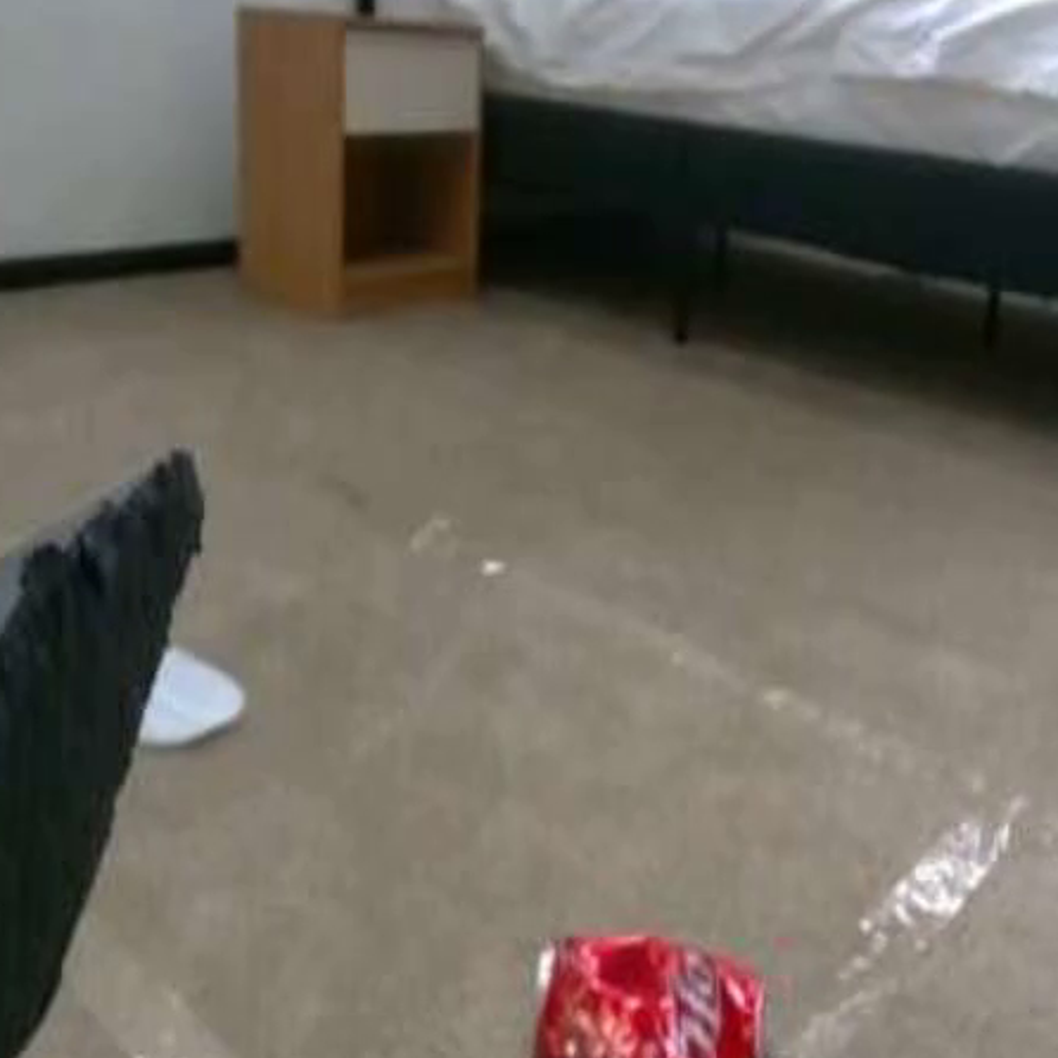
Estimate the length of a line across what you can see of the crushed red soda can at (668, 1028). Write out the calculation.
Physical size ~ 12.5 cm
Endpoints: (543, 994), (760, 1053)
Apparent size = sqrt((760 - 543)**2 + (1053 - 994)**2) = 225 px
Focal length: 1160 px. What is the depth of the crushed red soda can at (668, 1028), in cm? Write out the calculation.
Distance from the camera = focal length * physical size / apparent size = 1160 * 12.5 / 225 = 64.4 cm
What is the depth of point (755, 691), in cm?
109.5
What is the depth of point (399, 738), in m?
0.973
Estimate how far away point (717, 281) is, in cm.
284.5
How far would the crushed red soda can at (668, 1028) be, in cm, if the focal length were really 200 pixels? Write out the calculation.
Distance from the camera = focal length * physical size / apparent size = 200 * 12.5 / 225 = 11.1 cm
